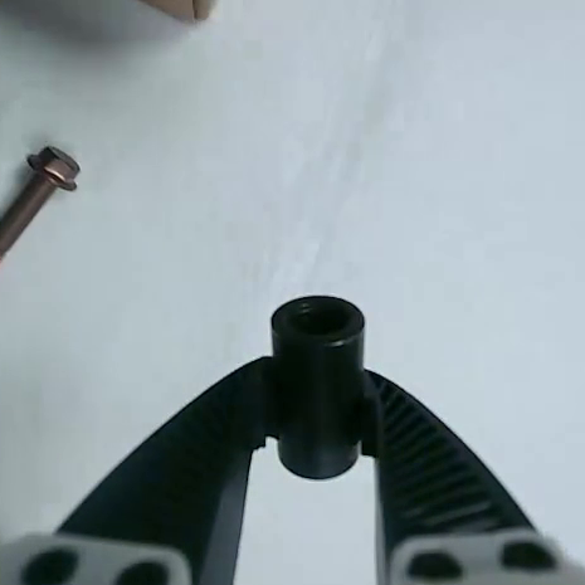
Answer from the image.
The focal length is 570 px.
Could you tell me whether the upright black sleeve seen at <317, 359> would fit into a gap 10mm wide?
No

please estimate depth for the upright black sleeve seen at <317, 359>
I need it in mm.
113mm or so.

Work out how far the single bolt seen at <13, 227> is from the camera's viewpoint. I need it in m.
It's roughly 0.221m from the lens.

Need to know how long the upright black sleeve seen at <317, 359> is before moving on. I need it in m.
That's around 0.042m.

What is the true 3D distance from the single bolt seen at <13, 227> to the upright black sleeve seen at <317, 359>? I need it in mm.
About 167mm apart.

